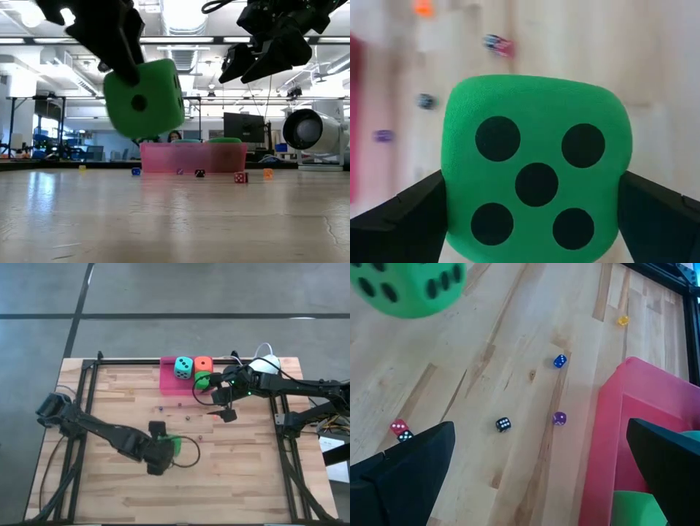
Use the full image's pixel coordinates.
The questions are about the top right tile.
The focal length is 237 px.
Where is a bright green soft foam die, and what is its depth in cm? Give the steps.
Pixel: (535, 168)
Endpoints: (442, 169), (626, 169)
Apparent size = 626 - 442 = 184 px
True size: about 6.9 cm
Depth = focal length * true size / apparent size = 237 * 6.9 / 184 = 8.9 cm
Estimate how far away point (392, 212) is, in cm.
6.3
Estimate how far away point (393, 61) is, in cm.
30.9
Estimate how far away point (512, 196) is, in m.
0.088
